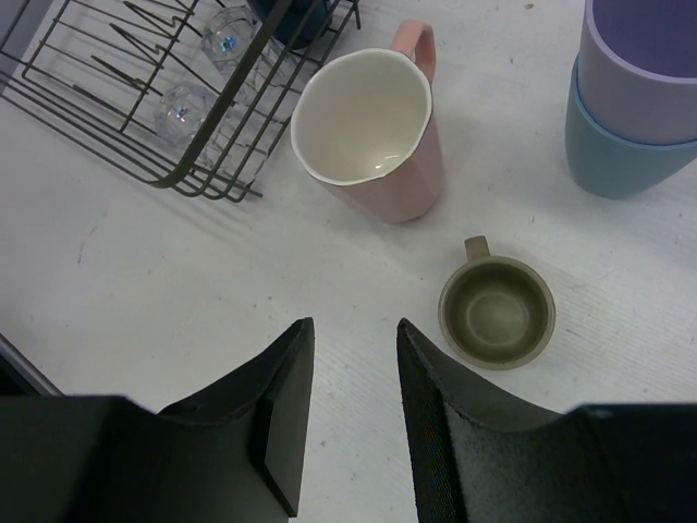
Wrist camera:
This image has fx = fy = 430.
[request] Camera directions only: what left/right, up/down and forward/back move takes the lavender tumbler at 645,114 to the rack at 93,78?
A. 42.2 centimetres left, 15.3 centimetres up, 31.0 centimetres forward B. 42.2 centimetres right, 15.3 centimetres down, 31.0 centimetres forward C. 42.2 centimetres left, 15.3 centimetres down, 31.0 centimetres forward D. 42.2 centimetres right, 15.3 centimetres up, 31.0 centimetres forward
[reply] A.
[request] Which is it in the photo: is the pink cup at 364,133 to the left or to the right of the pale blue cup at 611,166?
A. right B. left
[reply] B.
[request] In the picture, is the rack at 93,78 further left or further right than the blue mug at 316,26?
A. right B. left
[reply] B.
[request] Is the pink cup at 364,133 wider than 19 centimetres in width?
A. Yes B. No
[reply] B.
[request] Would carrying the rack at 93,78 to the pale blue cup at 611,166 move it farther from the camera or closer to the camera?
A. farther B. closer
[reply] B.
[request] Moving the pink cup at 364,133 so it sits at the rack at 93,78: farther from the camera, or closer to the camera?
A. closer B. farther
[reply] B.
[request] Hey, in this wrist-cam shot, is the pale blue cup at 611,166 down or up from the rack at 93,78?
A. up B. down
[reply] B.
